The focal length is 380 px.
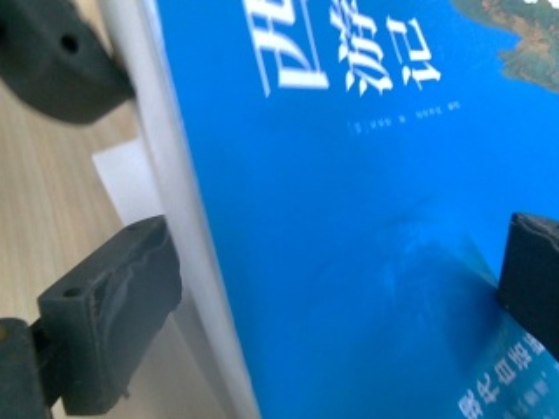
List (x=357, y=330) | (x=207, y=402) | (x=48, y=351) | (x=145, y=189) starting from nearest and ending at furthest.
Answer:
(x=48, y=351)
(x=357, y=330)
(x=207, y=402)
(x=145, y=189)

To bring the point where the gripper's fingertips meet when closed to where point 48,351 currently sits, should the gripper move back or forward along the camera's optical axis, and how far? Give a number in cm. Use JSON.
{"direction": "back", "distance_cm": 5.4}

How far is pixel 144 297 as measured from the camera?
0.237ft

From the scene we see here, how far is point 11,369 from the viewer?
0.164 ft

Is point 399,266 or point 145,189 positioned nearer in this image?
point 399,266

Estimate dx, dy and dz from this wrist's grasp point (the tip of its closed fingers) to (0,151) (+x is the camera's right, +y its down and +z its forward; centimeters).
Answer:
(-12.0, -2.8, 3.6)

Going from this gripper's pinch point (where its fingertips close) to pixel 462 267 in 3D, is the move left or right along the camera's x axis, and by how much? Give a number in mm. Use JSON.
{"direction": "right", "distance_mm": 29}

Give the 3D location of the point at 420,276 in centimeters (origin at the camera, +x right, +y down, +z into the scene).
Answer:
(3.3, 1.6, 8.8)

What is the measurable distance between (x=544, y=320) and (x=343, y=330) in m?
0.040

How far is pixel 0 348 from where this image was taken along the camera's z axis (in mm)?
53

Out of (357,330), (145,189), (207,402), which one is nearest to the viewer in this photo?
(357,330)

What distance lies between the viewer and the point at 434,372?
0.078m

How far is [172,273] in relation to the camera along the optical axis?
0.084m

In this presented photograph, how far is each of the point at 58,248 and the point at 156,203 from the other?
0.110 feet

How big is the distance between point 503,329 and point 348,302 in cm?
3.8

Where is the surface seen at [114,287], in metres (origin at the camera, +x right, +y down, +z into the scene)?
(-0.026, 0.013, 0.063)

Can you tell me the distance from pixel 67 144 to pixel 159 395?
103 mm

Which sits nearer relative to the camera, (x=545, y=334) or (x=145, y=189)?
(x=545, y=334)

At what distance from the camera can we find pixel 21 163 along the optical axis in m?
0.146

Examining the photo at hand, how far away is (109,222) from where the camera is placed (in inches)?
5.32

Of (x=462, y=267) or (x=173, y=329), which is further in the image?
(x=173, y=329)

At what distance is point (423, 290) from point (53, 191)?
0.129 metres

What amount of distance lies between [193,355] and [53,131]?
0.107 m

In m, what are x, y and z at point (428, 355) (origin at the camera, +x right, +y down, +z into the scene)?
(0.032, 0.032, 0.080)

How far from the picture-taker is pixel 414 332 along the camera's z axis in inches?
3.21

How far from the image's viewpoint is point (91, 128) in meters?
0.158

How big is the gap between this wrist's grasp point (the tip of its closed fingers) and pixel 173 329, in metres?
0.057
